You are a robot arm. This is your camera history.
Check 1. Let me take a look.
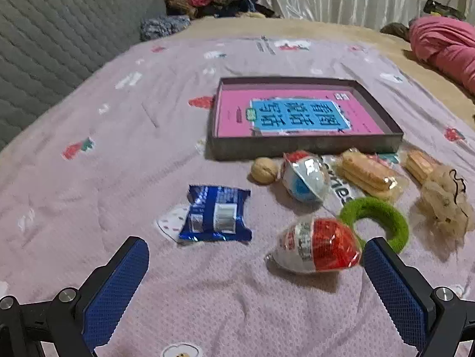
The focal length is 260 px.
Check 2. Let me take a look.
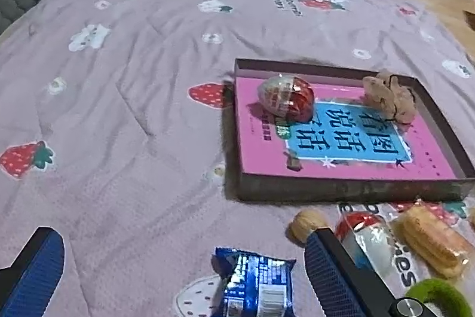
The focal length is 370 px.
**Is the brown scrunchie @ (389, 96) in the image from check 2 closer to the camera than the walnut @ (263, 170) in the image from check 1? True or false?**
false

